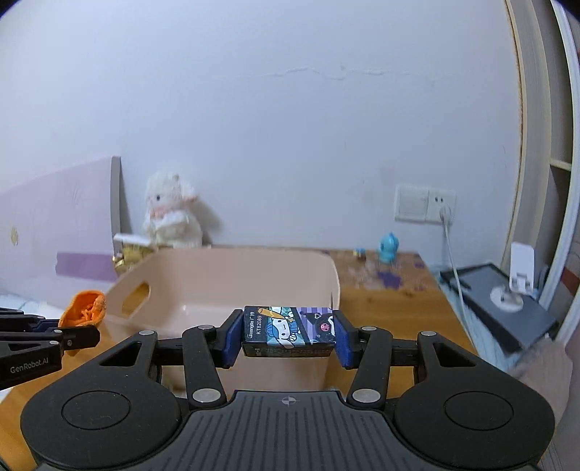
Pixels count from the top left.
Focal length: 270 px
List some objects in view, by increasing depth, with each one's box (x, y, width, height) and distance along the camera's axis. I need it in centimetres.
1. beige plastic bin: [105, 248, 235, 148]; 46.0 cm
2. white plush toy: [143, 172, 59, 75]; 59.8 cm
3. blue figurine: [377, 233, 22, 31]; 61.1 cm
4. white wall socket: [425, 189, 31, 35]; 61.7 cm
5. white light switch: [395, 186, 34, 36]; 63.3 cm

